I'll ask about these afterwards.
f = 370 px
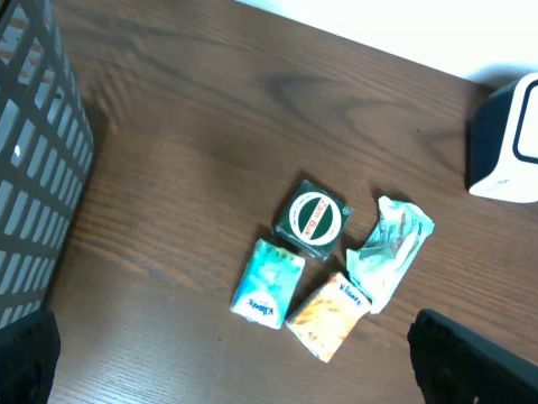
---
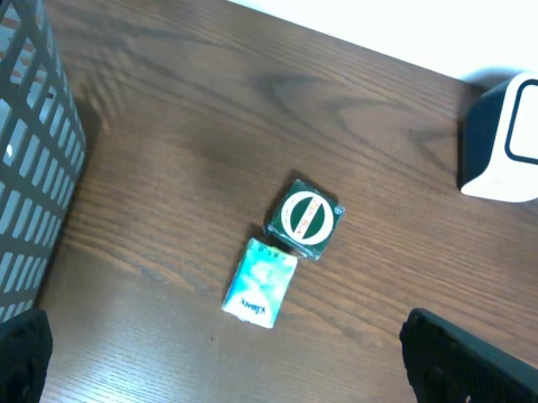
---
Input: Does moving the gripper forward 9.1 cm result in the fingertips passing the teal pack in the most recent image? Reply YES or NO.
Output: NO
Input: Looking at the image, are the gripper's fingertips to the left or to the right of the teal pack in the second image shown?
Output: left
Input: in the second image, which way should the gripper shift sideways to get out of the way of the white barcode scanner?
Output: left
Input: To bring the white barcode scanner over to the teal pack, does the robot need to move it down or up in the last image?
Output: down
